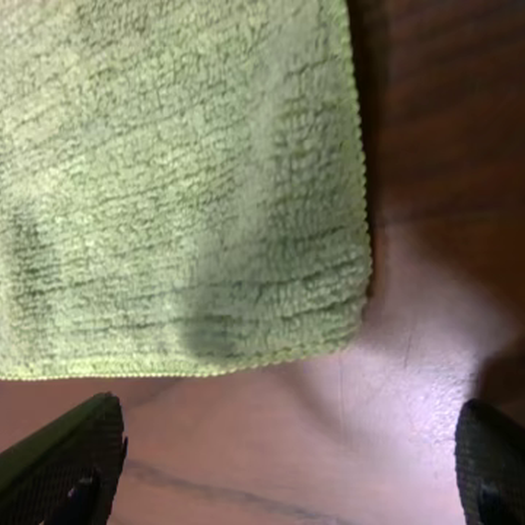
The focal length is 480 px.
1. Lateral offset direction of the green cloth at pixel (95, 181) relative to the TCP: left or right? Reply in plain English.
To bring the tool in line with the green cloth, nudge it left.
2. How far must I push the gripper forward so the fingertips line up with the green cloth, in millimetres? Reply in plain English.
Measured along the approach axis, the fingertips are short of the green cloth by 55mm.
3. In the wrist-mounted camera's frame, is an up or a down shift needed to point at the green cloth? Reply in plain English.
For the fingers to point right at the green cloth, the wrist-cam view says move up.
